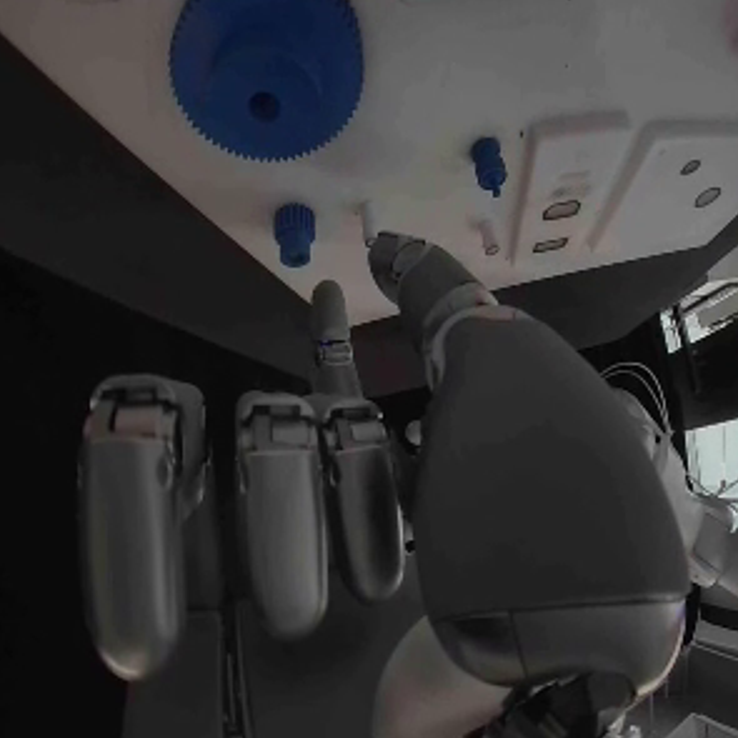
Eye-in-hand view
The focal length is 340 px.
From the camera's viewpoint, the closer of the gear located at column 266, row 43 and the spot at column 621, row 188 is the gear located at column 266, row 43.
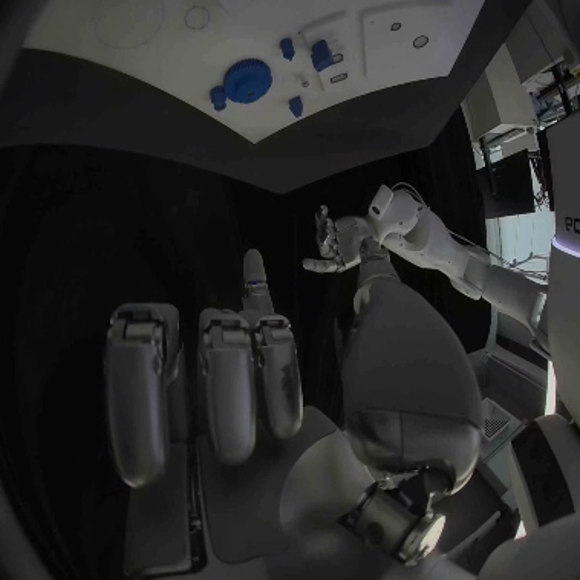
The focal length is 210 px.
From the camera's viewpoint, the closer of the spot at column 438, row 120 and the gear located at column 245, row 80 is the gear located at column 245, row 80.
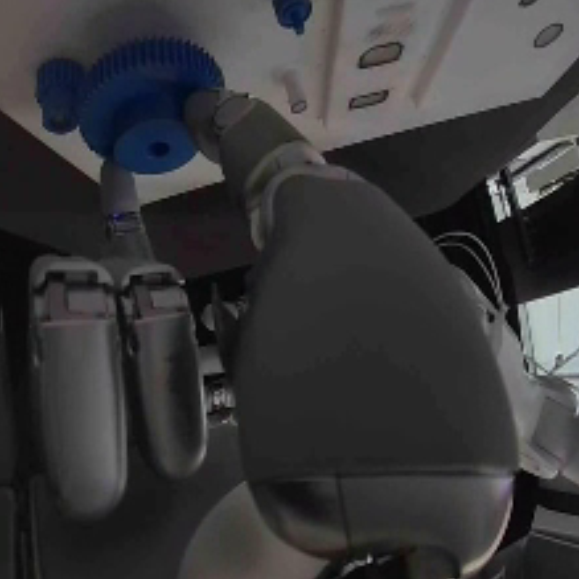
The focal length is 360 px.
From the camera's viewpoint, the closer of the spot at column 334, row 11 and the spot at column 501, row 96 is the spot at column 334, row 11.
